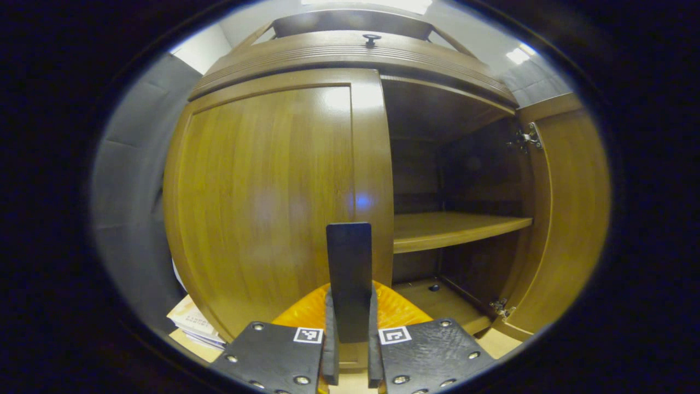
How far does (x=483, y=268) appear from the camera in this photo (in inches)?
12.63

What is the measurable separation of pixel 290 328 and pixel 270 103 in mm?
223

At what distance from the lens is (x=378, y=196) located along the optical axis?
15.0 cm

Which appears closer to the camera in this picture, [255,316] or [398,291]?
[255,316]

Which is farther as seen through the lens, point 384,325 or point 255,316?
point 255,316

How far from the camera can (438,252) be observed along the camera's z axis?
56.7cm

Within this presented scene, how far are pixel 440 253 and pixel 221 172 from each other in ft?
2.24

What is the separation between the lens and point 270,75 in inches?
5.94

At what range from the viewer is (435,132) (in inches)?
15.89

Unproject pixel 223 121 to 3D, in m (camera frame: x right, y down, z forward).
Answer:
(-0.147, -0.105, 0.147)

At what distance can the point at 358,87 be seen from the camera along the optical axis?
155 mm

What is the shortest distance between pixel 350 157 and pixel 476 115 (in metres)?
0.32

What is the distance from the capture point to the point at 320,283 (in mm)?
148

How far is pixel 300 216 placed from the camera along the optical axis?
0.494ft

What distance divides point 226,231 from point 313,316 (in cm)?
12.8

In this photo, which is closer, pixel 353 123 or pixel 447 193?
pixel 353 123

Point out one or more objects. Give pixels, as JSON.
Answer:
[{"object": "shelf", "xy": [454, 227]}]

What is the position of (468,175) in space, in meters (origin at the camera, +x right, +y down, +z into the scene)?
(0.333, -0.077, 0.401)
